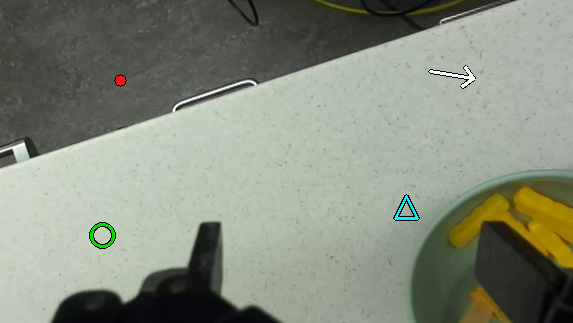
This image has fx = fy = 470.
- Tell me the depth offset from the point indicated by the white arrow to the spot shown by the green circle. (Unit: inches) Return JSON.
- {"estimate_in": 2.5}
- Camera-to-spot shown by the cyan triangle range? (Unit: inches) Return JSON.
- {"estimate_in": 16.5}
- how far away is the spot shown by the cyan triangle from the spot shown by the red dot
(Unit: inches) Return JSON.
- {"estimate_in": 47.5}
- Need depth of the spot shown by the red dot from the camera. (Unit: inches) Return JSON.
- {"estimate_in": 55.9}
